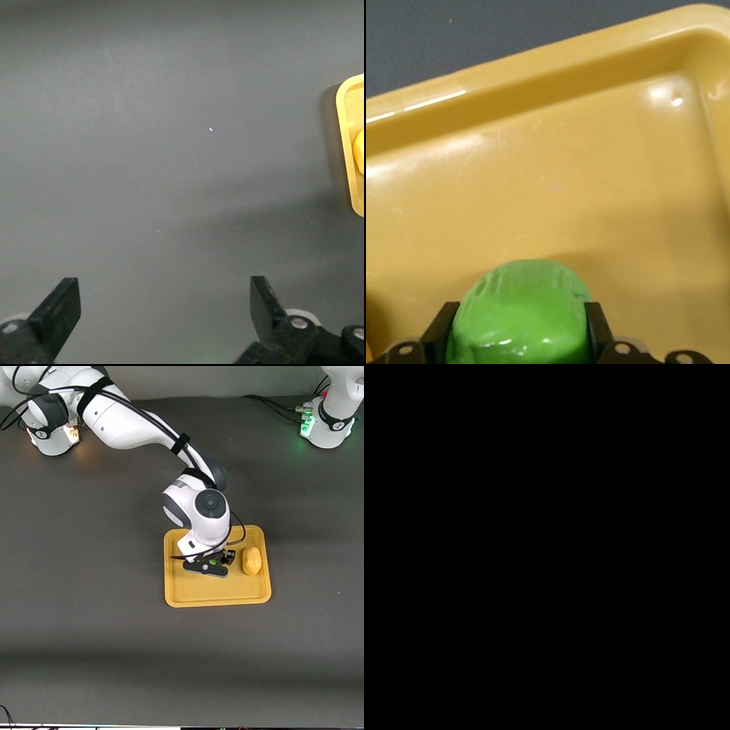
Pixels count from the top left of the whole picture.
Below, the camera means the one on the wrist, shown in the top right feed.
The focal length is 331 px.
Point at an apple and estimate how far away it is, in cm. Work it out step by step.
Position in the image: (518, 337)
Opposite edges: (449, 334), (594, 334)
Size in pixels = 594 - 449 = 145 px
Physical size ~ 5.6 cm
Distance = focal length * physical size / size in pixels = 331 * 5.6 / 145 = 12.8 cm
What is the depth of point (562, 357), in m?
0.12
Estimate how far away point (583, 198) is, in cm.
19.8
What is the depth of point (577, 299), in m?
0.14
